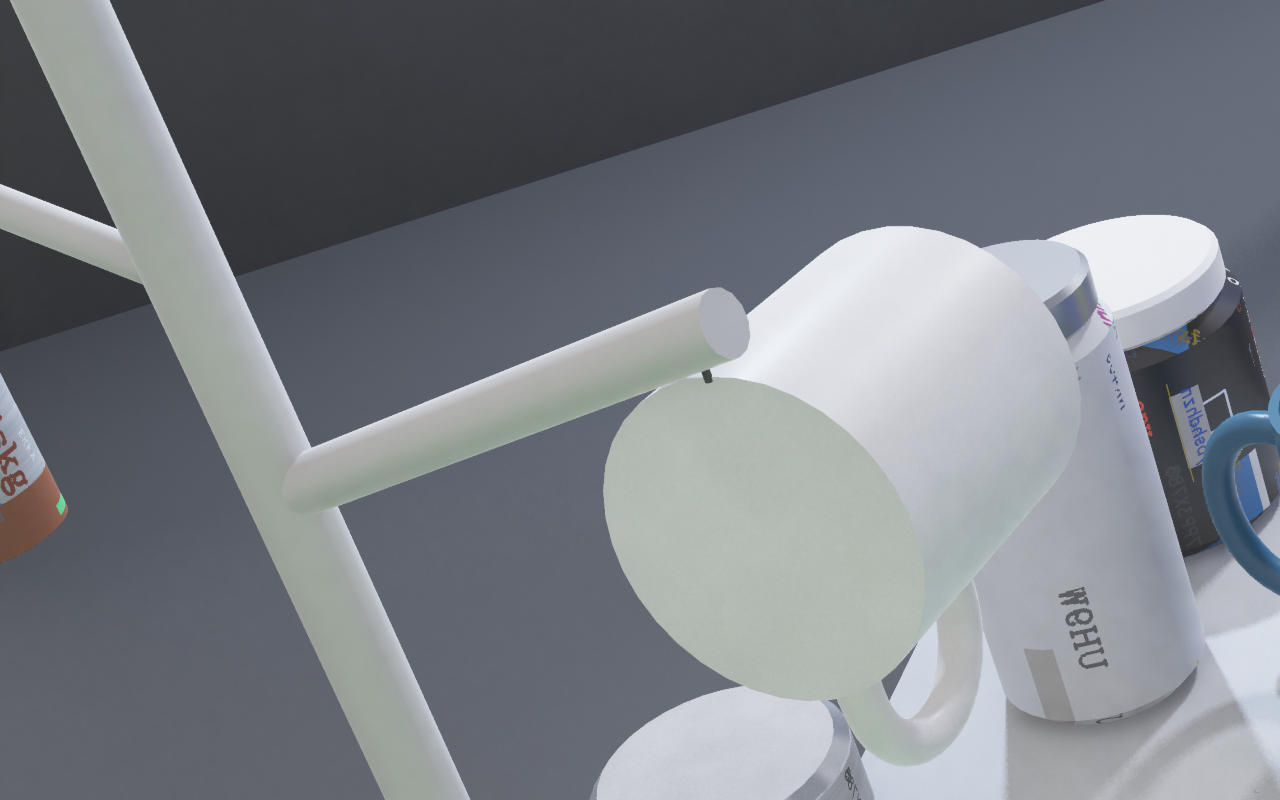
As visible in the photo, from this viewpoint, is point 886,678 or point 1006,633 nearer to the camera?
point 1006,633

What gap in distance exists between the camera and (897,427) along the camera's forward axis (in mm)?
438

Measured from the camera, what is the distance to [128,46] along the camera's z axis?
18.97 inches

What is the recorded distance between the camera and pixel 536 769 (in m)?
0.825

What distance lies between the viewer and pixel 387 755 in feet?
1.777

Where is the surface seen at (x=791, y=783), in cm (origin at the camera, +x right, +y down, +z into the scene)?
(4.5, 11.4, 69.8)

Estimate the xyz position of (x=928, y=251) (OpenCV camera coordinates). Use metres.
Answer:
(0.059, -0.031, 0.484)

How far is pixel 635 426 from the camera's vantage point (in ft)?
1.501

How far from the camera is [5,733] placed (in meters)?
0.997

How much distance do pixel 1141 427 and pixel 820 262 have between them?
0.812 ft

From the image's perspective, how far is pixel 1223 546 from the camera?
80.0 centimetres

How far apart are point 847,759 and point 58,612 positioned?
0.508 m

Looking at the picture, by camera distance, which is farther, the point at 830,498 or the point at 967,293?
the point at 967,293

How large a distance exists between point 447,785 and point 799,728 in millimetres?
198

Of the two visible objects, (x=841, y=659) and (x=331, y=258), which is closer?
(x=841, y=659)

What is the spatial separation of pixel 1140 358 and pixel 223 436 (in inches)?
14.26

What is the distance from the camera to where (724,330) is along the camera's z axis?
43.3 cm
